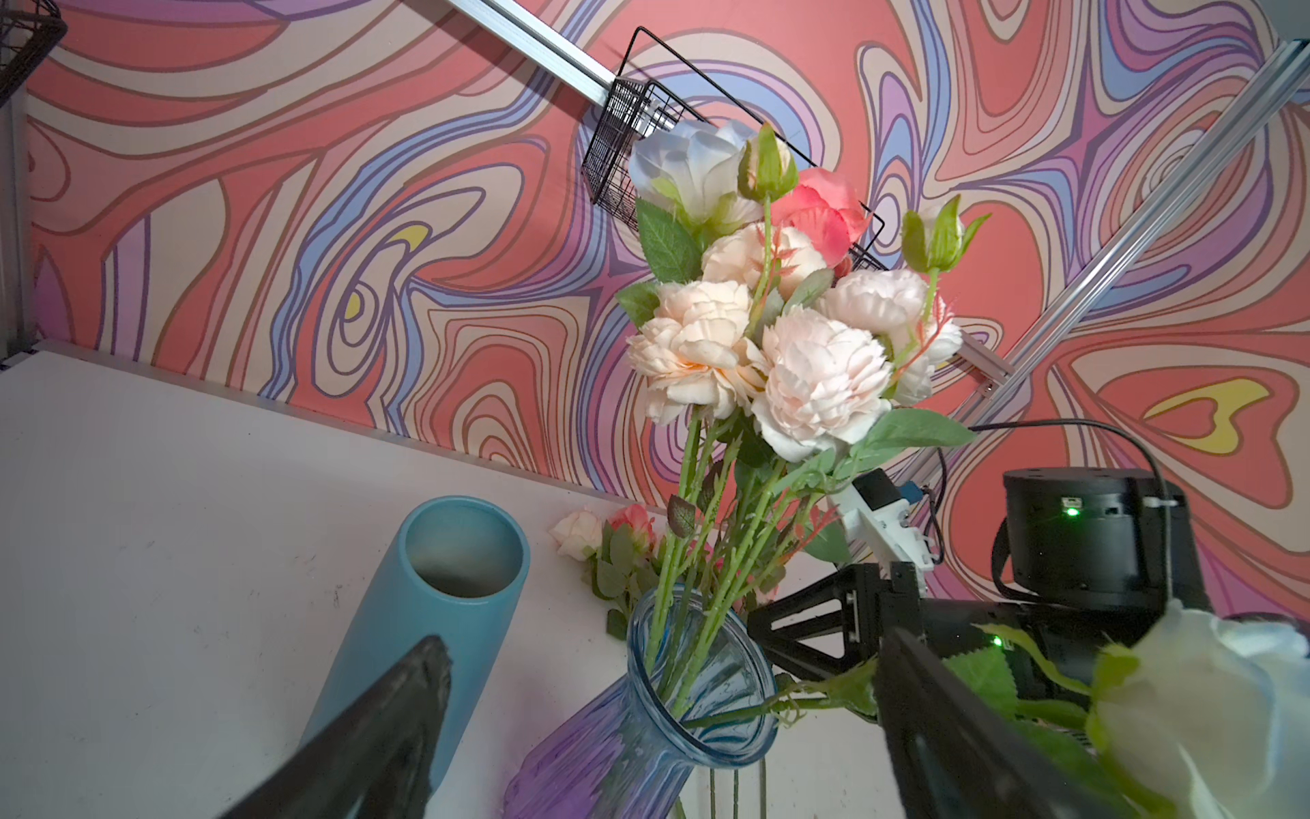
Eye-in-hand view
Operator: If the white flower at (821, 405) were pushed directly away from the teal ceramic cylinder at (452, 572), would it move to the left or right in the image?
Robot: right
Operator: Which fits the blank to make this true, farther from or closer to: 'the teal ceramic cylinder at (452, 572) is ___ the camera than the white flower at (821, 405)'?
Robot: farther from
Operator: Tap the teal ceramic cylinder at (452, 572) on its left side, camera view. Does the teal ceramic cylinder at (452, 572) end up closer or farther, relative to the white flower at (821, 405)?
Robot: closer
